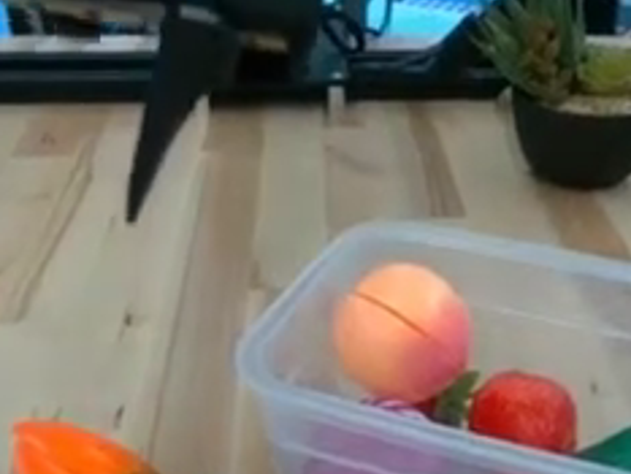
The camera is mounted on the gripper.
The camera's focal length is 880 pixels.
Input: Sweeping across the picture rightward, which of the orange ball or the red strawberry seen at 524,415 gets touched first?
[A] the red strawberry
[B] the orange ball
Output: B
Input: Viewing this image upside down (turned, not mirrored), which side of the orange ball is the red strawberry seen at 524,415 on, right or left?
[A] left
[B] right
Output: A
